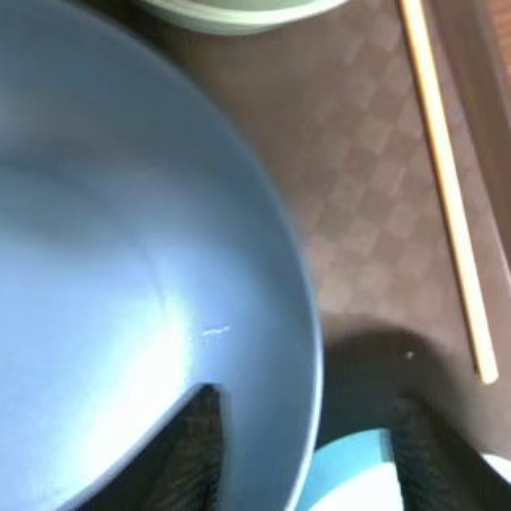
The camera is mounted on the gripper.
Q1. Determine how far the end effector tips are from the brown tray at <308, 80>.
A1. 12.9 cm

